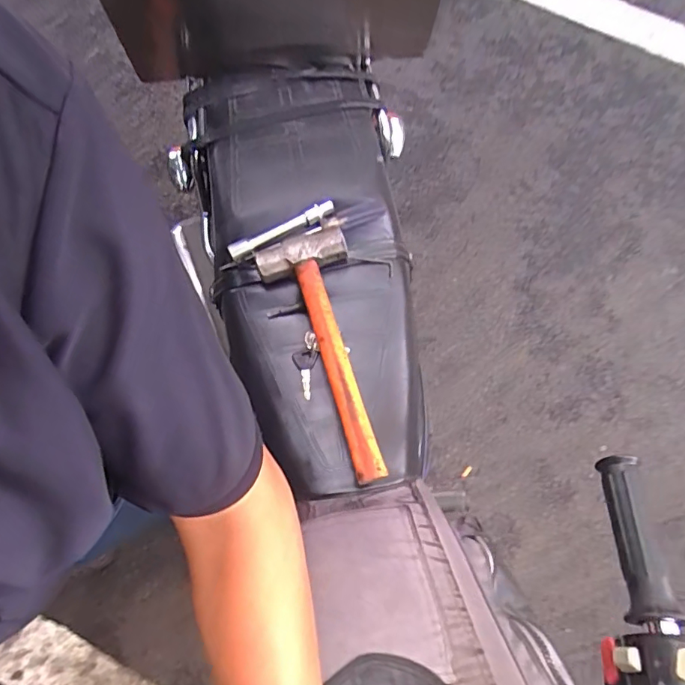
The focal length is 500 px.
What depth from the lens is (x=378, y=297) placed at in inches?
26.55

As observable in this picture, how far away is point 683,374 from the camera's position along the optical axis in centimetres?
137.5

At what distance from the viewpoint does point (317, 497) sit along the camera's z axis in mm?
578

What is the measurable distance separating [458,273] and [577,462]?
611 mm

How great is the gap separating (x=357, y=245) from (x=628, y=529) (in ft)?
1.478

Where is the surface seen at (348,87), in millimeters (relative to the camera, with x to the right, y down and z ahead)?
(9, -365, 713)

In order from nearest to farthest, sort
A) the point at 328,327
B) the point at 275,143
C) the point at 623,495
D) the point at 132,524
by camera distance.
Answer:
the point at 623,495, the point at 328,327, the point at 275,143, the point at 132,524

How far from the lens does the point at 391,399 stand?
64.3cm

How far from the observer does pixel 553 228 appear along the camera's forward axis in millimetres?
1468

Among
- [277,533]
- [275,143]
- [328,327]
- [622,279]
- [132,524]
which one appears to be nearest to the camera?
[277,533]

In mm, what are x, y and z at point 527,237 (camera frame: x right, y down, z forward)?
(544, -309, 1464)

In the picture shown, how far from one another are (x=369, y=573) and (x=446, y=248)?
1.148 meters

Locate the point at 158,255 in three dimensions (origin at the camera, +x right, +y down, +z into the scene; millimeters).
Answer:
(-78, -37, 212)

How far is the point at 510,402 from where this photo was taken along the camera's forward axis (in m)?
1.363

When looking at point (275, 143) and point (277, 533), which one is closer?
point (277, 533)

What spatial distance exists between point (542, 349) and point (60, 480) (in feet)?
4.479

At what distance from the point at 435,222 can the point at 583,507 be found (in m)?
0.880

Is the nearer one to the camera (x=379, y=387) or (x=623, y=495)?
(x=623, y=495)

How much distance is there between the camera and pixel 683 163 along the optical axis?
60.51 inches

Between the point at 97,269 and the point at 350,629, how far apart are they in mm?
405

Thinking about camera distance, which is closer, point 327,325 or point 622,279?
point 327,325

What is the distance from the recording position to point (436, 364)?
1.397m

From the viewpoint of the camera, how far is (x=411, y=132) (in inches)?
62.93
